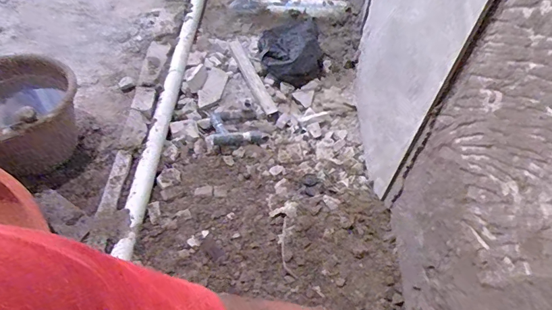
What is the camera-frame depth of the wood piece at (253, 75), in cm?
128.6
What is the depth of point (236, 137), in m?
1.10
